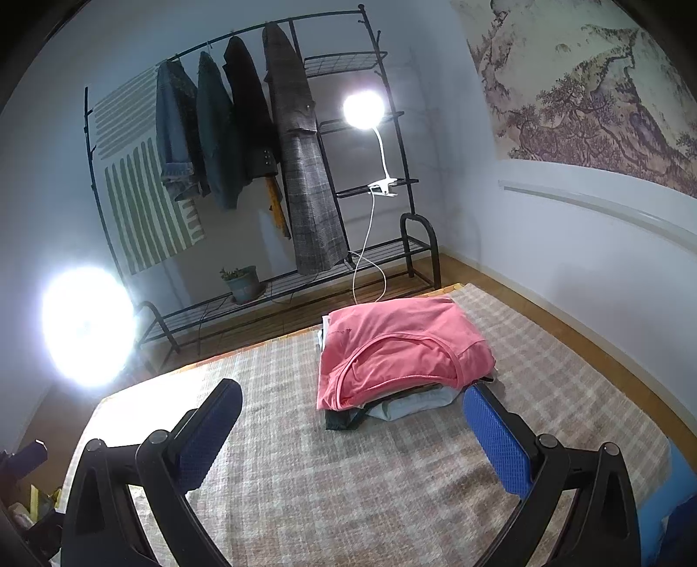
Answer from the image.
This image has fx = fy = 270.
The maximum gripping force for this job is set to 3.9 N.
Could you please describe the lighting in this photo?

Bright, with two glaring white lights

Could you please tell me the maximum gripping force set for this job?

The maximum gripping force is set to 3.9 N.

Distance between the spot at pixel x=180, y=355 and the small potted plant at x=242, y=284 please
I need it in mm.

about 618 mm

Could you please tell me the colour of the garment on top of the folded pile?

Pink

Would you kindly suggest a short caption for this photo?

Robot grippers facing a folded clothes pile

